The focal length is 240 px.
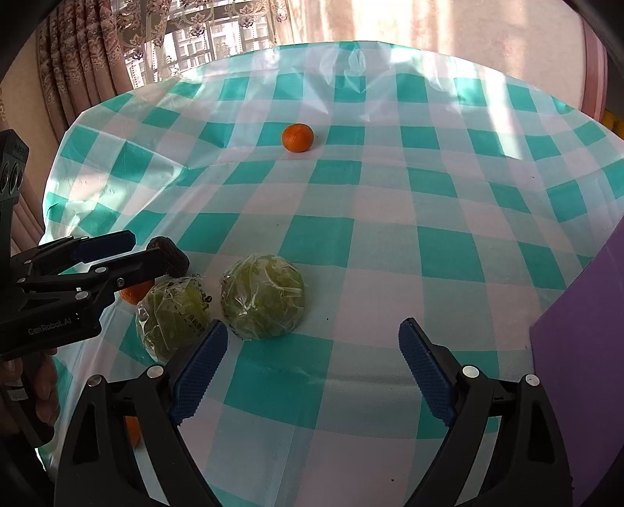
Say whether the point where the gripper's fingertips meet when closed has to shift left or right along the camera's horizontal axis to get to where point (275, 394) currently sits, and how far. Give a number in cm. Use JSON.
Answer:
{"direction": "left", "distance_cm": 2.3}

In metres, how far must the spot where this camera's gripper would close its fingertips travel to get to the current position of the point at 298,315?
0.02

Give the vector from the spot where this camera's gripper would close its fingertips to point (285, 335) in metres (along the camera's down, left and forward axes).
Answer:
(0.011, 0.019, 0.015)

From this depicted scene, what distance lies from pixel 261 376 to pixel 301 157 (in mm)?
270

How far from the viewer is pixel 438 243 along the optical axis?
182mm

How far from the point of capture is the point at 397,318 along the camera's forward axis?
144 mm

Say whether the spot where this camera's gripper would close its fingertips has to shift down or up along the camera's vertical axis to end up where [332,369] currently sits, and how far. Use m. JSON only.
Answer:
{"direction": "down", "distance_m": 0.027}

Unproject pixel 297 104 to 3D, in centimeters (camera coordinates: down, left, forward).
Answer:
(-27.0, 2.9, 35.8)

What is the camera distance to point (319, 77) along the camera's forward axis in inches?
13.19

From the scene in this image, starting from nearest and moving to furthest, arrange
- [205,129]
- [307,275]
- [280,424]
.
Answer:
[280,424] → [307,275] → [205,129]

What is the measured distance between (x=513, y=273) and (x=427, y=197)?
117mm

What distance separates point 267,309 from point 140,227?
23.0 cm

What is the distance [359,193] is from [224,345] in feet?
0.63

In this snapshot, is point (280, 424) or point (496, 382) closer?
point (496, 382)

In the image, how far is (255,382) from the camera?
126mm

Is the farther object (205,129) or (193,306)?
(205,129)

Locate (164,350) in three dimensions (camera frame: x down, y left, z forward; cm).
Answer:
(5.7, 9.3, 12.2)

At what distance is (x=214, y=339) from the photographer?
0.313 ft

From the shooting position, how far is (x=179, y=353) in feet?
0.26

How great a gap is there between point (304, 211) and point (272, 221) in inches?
1.24

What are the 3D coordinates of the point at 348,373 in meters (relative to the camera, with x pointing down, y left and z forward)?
(0.065, -0.020, 0.125)

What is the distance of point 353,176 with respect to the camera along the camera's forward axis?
259 millimetres

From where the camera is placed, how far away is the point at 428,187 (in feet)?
0.77

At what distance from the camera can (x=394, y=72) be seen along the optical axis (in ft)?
0.98

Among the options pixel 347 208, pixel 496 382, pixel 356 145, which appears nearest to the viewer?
pixel 496 382

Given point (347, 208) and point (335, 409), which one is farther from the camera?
point (347, 208)

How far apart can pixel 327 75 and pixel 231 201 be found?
0.29m
